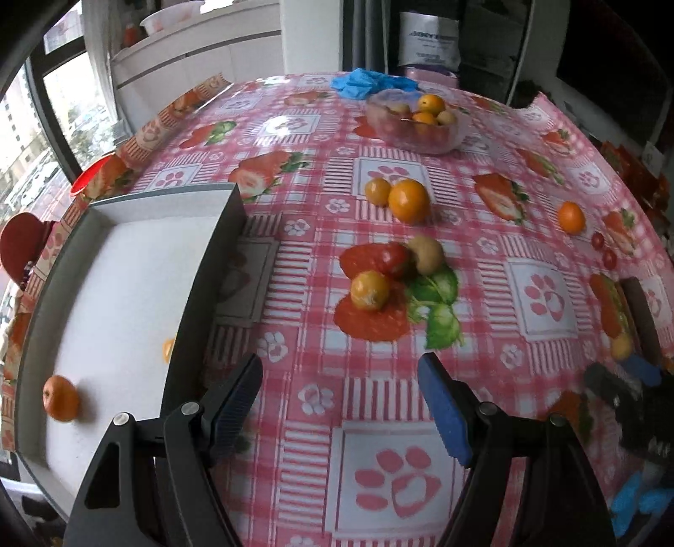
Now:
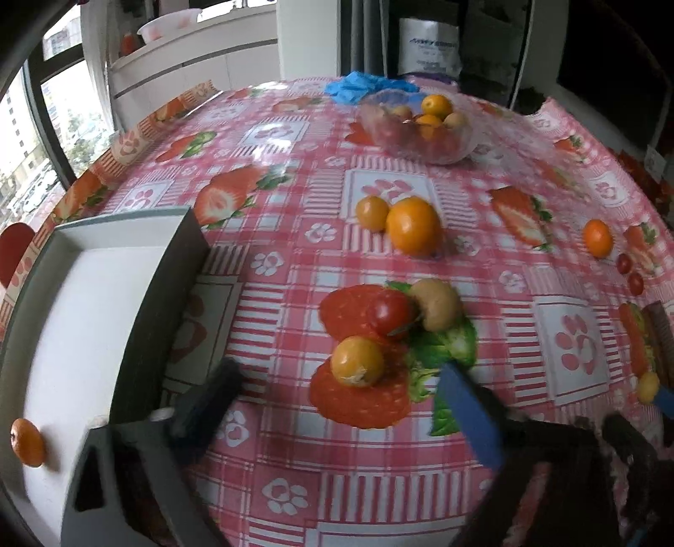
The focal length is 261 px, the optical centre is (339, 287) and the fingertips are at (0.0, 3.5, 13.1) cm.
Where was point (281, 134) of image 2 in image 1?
[296, 126]
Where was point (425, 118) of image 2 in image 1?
[421, 114]
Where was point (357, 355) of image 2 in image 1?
[369, 281]
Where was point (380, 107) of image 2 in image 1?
[382, 107]
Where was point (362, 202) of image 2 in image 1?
[369, 183]
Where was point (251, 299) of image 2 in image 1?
[286, 252]
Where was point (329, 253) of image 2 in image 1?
[344, 220]
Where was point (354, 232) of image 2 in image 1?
[363, 205]
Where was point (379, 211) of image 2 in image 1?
[383, 190]
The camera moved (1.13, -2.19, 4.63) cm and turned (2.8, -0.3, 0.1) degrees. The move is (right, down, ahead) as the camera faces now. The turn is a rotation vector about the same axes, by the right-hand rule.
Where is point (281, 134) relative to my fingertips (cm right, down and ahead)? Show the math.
In image 1: (296, 126)
Lens distortion: too large to triangulate
Depth by eye ≈ 25.2 cm
Right of the camera ≈ -6.6 cm
Down from the camera ≈ -17.4 cm
Offset = (right, down, depth) − fingertips = (-6.6, -17.4, 25.2) − (0.0, 3.5, 13.1) = (-6.6, -20.9, 12.1) cm
Between the fingers? no
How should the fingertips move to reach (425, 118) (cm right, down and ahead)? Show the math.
In image 1: (421, 114)
Lens distortion: too large to triangulate
Depth by eye ≈ 20.3 cm
Right of the camera ≈ 8.3 cm
Down from the camera ≈ -16.5 cm
Offset = (right, down, depth) − fingertips = (8.3, -16.5, 20.3) − (0.0, 3.5, 13.1) = (8.3, -20.0, 7.2) cm
Between the fingers? no
